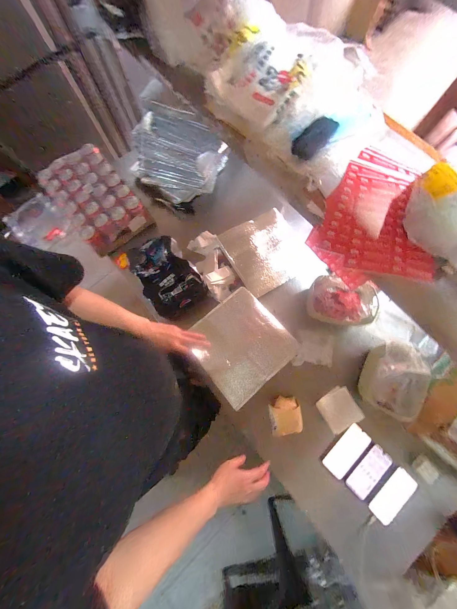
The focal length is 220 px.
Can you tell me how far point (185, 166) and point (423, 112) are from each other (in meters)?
1.903

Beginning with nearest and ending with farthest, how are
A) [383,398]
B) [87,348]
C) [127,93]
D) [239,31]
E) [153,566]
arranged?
[87,348]
[153,566]
[239,31]
[383,398]
[127,93]

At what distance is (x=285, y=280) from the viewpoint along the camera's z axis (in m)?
0.816

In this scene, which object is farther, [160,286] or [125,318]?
[160,286]

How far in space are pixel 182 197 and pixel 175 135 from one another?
0.659 feet

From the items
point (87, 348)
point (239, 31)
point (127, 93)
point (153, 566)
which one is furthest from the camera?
point (127, 93)

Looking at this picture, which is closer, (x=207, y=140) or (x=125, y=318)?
(x=125, y=318)

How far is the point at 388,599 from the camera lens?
0.595m

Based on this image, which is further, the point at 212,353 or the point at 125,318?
the point at 212,353

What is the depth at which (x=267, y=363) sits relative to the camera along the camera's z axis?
0.680 m

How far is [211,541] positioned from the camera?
1275mm

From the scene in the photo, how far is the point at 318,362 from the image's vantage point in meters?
0.742

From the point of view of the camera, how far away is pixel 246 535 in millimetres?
1211

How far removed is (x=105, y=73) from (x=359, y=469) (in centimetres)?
147.0

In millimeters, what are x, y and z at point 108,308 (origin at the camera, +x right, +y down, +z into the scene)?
(-295, 10, 538)

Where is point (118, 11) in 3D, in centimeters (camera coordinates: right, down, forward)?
(-25.3, -67.5, 50.3)

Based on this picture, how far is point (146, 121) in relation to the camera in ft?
2.574

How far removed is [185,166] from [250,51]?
1.409ft

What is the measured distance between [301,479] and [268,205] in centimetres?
101.4

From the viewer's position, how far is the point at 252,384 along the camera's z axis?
653mm

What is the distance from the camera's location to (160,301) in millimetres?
733

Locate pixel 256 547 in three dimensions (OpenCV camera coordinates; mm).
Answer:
(150, 1280, 1151)

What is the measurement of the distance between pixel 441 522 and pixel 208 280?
1.044 meters
